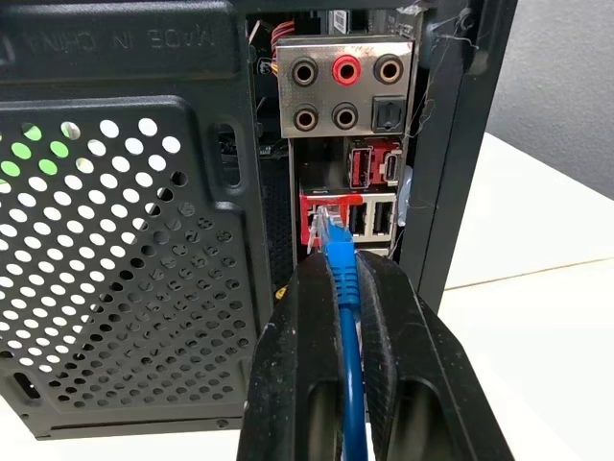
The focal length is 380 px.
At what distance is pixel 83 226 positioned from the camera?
4.86 inches

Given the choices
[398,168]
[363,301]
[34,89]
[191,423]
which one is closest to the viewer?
[363,301]

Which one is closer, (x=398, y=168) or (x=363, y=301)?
(x=363, y=301)

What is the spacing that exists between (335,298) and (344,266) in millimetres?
23

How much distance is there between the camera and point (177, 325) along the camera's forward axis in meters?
0.152

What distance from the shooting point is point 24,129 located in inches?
4.09

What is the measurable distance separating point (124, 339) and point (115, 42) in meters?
0.114

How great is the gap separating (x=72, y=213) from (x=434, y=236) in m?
0.124

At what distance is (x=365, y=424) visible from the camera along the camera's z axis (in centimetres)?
7.1

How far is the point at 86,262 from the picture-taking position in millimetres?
132

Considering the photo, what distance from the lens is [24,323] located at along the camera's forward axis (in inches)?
5.72

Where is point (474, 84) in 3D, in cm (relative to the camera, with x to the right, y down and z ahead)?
(5.1, -4.3, 11.0)

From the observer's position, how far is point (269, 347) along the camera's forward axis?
0.067 m

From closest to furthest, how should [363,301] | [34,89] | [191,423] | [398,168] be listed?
1. [363,301]
2. [34,89]
3. [398,168]
4. [191,423]

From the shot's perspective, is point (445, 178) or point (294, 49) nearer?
point (294, 49)

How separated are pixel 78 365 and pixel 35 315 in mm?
31

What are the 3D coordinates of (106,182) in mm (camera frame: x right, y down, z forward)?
(-60, -15, 115)

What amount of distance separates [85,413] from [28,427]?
0.031 metres

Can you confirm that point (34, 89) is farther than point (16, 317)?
No

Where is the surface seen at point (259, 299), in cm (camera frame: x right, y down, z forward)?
(-1.7, 2.7, 14.9)

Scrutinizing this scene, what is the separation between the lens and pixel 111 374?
0.167 meters

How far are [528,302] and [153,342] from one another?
0.245m

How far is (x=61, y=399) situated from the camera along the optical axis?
0.569ft
